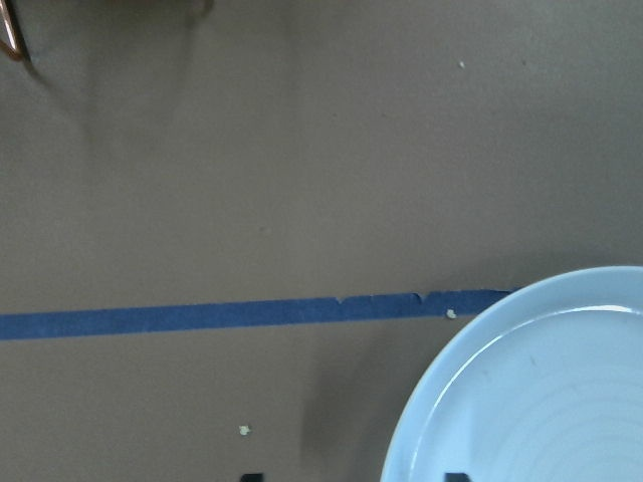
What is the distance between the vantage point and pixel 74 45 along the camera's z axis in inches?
7.93

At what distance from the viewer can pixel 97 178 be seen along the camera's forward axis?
0.190 meters

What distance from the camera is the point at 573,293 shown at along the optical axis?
17.5 centimetres

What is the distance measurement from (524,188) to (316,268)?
0.093 m

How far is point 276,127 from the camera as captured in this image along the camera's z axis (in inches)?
7.76

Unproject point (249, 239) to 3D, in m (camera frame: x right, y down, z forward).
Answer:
(-0.029, -0.002, 0.188)

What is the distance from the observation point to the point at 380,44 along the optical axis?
206mm

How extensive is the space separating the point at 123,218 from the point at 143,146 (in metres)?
0.031

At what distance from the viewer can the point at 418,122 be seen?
0.655ft

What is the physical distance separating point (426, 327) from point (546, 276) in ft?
0.176

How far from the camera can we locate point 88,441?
0.171 metres

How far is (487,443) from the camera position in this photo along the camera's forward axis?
173 millimetres

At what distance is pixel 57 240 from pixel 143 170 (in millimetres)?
43

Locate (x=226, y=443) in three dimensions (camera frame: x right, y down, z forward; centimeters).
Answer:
(-3.5, 7.4, 17.3)

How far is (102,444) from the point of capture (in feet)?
0.561

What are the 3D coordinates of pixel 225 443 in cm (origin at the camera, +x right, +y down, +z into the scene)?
(-3.6, 7.4, 17.3)

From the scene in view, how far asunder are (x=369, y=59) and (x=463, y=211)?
0.078m

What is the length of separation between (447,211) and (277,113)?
82 millimetres

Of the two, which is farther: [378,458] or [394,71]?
[394,71]

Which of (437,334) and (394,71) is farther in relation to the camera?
(394,71)
